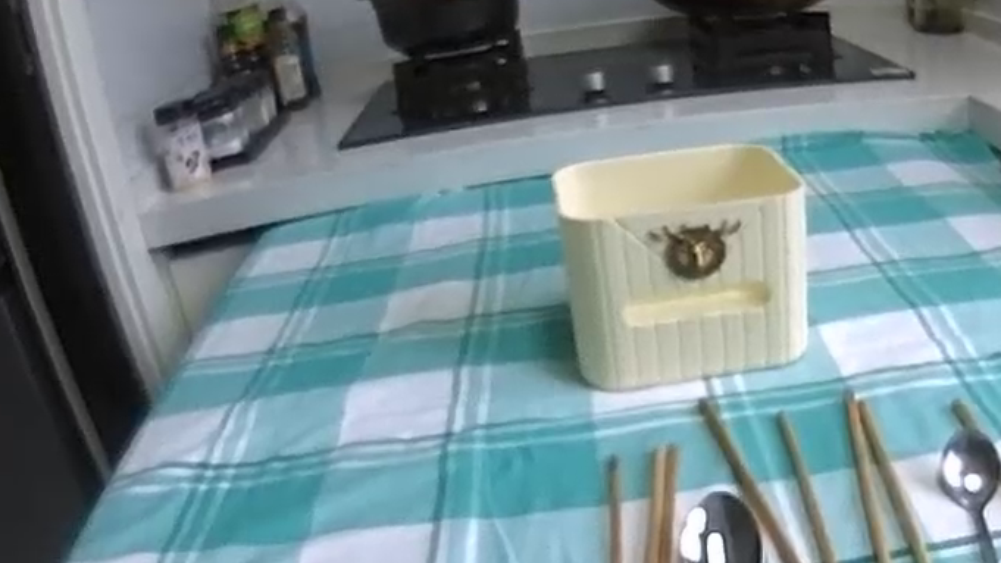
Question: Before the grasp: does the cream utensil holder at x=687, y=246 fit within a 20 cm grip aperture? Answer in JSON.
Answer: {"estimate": true}

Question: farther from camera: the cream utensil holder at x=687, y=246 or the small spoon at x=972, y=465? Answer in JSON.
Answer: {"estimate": "cream utensil holder"}

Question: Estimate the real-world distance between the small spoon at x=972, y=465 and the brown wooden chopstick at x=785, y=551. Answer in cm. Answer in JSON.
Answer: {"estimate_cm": 12.2}

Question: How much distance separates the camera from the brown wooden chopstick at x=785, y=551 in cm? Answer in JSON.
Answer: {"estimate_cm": 45.2}

